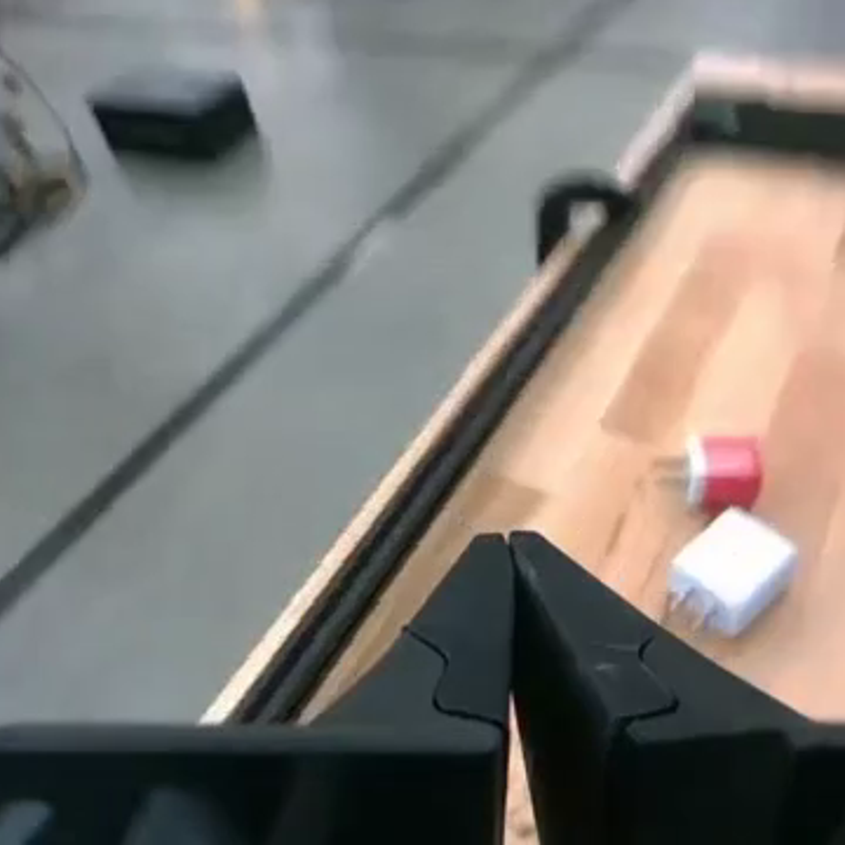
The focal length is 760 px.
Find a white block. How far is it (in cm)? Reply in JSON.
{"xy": [738, 562], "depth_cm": 33.8}
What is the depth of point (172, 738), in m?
0.035
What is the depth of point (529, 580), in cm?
8.8
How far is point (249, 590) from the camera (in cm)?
140.8
